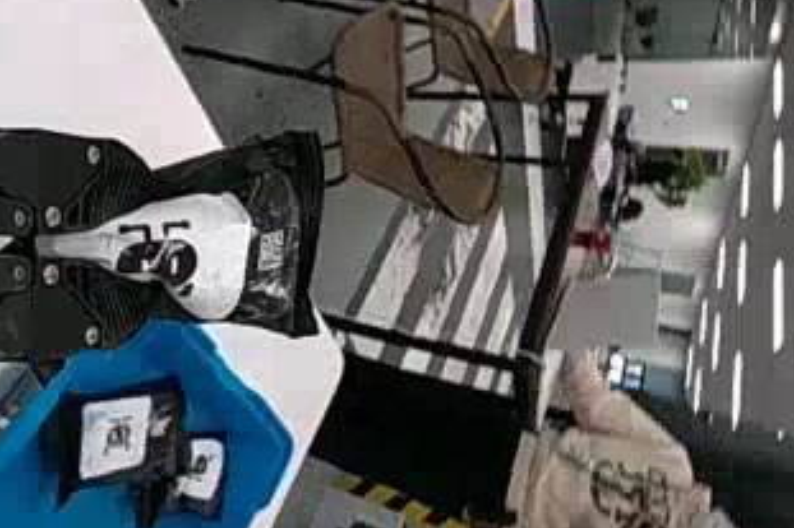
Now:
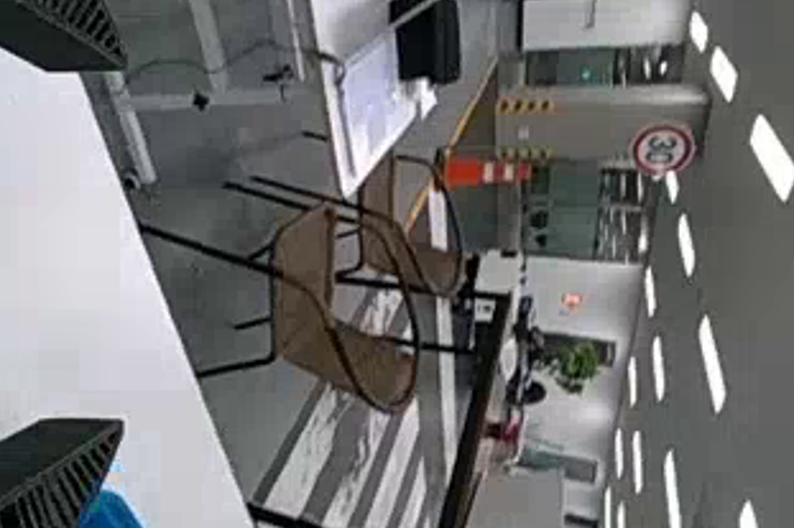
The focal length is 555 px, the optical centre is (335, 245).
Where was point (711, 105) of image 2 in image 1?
out of view
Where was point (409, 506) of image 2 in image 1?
[498, 319]
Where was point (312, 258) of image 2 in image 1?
[378, 65]
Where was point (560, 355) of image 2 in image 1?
[662, 168]
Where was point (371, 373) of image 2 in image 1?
[450, 185]
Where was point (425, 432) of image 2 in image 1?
[512, 254]
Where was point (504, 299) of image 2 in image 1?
[598, 101]
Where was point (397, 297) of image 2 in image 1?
[480, 114]
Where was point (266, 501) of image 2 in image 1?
[358, 315]
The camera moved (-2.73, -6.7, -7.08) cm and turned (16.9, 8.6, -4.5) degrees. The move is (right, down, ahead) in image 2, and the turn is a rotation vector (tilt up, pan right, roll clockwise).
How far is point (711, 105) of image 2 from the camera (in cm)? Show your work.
Same point in image 1: out of view, so can't triangulate
Depth ≈ 678.4 cm
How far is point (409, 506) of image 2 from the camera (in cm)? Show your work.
Same point in image 1: (498, 319)
Lens distortion: small
With the camera's turn undone = (498, 319) rotated by (-16.9, -8.6, 4.5) degrees = (407, 503)
Disparity in y = 503 - 506 = -3 px, too small to triangulate
Depth ≈ 496.9 cm
